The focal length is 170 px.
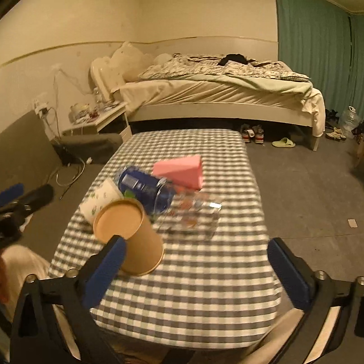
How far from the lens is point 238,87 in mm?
1174

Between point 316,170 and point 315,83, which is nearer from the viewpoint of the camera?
point 316,170

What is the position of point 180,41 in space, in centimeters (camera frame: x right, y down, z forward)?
(-8.4, -221.8, 204.2)

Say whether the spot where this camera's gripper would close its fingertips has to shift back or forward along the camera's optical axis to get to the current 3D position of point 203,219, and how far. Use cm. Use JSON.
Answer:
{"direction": "forward", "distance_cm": 11.6}

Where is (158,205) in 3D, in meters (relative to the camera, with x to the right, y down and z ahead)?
(-0.037, 0.038, 0.271)

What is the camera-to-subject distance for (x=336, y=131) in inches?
58.06

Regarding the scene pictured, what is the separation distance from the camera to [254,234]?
10.02 inches

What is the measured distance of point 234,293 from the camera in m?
0.188

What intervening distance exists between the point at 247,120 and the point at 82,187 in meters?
1.501

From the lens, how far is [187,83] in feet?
4.100

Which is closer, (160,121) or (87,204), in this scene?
(87,204)

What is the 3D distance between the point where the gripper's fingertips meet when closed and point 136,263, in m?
0.130

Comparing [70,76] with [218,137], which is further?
[70,76]

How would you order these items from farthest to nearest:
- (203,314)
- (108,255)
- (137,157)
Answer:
(137,157) > (203,314) > (108,255)

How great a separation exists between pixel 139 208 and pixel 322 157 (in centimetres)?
174.2

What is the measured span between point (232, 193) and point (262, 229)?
0.099 m

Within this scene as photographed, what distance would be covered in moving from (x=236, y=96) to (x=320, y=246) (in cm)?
123.0

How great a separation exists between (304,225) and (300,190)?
0.298m

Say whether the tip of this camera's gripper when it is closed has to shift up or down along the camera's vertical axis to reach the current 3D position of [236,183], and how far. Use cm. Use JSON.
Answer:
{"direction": "up", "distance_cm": 3.8}

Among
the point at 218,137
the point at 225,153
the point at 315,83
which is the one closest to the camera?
the point at 225,153

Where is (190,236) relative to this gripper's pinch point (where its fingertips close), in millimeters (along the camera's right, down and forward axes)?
(1, 47, 145)

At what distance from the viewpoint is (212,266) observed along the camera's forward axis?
226mm

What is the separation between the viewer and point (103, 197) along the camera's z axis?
28.3cm

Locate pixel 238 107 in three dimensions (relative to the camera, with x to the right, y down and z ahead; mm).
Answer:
(451, -614, 1268)

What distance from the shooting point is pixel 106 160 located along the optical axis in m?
0.881

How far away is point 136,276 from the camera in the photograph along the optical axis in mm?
224

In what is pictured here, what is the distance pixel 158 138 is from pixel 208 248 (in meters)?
0.409
